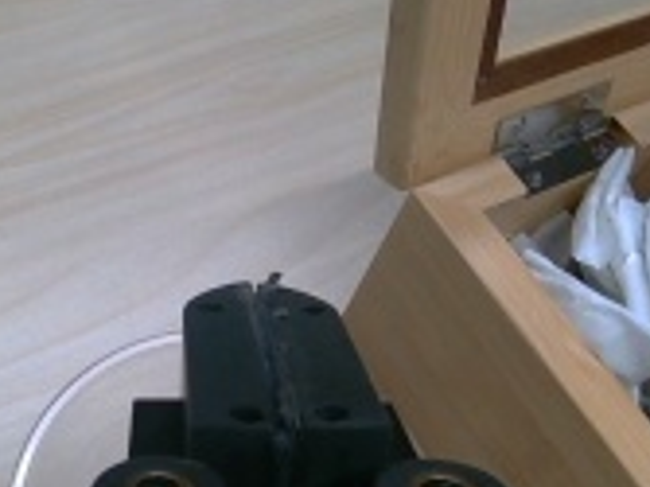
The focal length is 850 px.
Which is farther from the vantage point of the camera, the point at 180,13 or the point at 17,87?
the point at 180,13

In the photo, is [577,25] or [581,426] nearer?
[581,426]

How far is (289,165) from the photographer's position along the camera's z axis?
304 millimetres

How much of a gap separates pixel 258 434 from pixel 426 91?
13.0 cm

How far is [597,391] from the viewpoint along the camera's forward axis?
187 millimetres

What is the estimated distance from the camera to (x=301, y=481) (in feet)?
0.27

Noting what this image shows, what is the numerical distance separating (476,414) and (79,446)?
4.18 inches

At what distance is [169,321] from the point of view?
25.5 centimetres

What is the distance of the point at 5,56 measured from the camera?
303 mm

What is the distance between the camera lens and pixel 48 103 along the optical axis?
0.29 meters

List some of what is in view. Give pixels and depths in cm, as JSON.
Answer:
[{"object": "cup", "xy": [52, 434], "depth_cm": 22.5}]

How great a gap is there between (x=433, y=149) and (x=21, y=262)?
13.1 centimetres

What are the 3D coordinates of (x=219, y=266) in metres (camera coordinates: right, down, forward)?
(-0.035, 0.008, 0.272)

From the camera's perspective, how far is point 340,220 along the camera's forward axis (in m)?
0.29

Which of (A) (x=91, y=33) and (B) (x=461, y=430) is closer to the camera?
(B) (x=461, y=430)

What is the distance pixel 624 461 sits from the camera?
179 mm

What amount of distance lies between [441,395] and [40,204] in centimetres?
14.1

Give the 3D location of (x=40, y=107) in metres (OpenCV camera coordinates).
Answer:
(-0.101, -0.049, 0.293)
